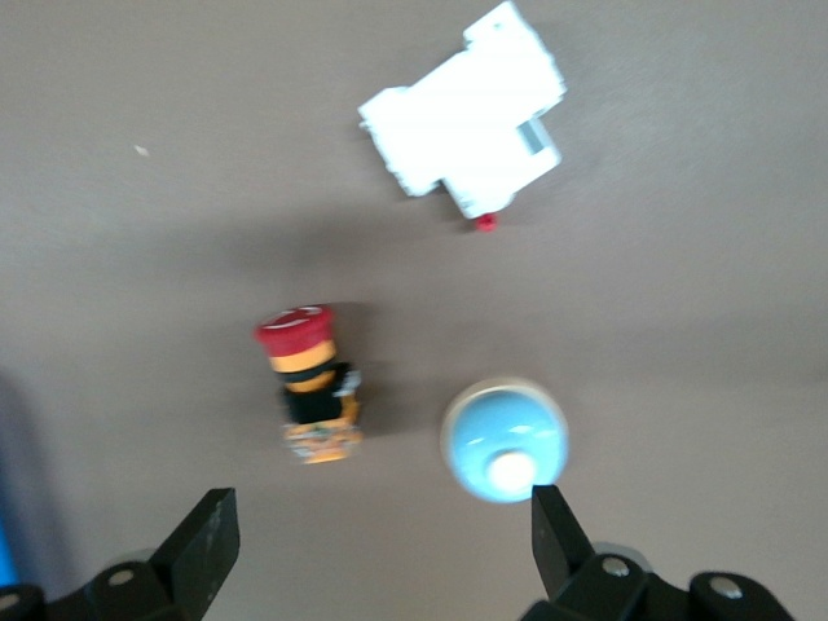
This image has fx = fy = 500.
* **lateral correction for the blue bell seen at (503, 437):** 5 cm right.
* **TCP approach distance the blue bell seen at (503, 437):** 8 cm.
